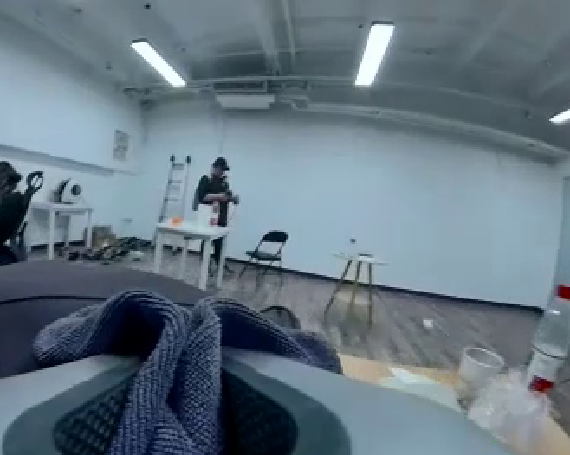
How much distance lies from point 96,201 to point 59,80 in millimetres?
2136

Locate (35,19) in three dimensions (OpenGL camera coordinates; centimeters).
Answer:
(-267.7, 259.0, -161.6)

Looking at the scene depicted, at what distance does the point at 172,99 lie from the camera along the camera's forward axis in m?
4.704

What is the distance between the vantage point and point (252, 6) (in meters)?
2.602

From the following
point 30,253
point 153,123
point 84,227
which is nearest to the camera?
point 30,253

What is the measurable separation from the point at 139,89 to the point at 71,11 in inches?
77.70

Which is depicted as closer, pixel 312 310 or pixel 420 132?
pixel 312 310

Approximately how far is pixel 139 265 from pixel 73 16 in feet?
12.139

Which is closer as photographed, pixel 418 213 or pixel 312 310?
pixel 312 310

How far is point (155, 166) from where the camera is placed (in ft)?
15.418

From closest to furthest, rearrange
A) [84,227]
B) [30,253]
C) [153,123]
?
[30,253] < [84,227] < [153,123]

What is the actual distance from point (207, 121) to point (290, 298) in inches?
139.50

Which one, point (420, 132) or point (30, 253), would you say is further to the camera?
point (420, 132)

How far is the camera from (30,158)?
2274mm

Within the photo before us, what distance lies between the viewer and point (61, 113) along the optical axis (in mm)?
2620

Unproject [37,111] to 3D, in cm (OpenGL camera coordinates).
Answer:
(-310.7, 160.1, -220.8)

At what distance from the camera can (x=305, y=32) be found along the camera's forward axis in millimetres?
3333

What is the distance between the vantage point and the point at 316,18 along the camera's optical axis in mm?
3055

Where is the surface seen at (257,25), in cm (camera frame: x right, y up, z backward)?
(-16.8, 260.6, -293.9)

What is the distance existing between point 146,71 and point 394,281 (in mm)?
5521

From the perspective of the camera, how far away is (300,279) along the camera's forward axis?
14.354 ft

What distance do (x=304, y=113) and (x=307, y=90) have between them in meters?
0.621

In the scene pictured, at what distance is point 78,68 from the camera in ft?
9.010
